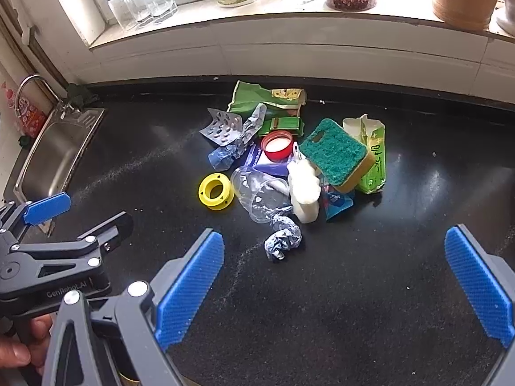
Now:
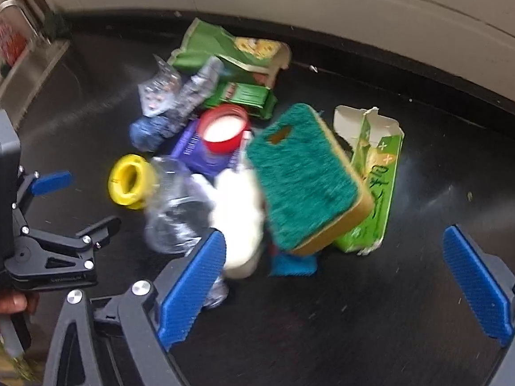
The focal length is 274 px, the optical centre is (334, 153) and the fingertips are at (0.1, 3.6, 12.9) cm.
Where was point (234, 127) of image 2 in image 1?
[284, 142]
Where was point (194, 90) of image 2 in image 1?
[251, 125]
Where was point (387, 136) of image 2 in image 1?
[376, 129]
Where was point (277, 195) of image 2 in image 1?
[326, 164]
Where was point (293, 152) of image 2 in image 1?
[328, 142]
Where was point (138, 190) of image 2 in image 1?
[224, 194]
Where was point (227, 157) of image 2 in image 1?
[283, 161]
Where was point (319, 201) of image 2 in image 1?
[349, 158]
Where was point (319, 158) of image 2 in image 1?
[343, 141]
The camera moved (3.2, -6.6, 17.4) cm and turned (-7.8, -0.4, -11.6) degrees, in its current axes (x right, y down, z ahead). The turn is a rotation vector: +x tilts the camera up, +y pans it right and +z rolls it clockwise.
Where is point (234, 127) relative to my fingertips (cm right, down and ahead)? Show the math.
Same point in image 1: (284, 142)
Lens distortion: too large to triangulate
Depth ~ 25.5 cm
Right of the camera ~ -9.8 cm
Down from the camera ~ -2.6 cm
From the fingertips = (right, down, depth) - fingertips = (-9.8, -2.6, 25.5) - (0.1, 3.6, 12.9) = (-9.9, -6.2, 12.6) cm
Is that point where the fingertips would close? no
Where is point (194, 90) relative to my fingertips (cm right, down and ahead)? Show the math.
Same point in image 1: (251, 125)
Lens distortion: too large to triangulate
Depth ~ 26.0 cm
Right of the camera ~ -15.0 cm
Down from the camera ~ -6.8 cm
From the fingertips = (right, down, depth) - fingertips = (-15.0, -6.8, 26.0) - (0.1, 3.6, 12.9) = (-15.1, -10.4, 13.1) cm
Is that point where the fingertips would close? no
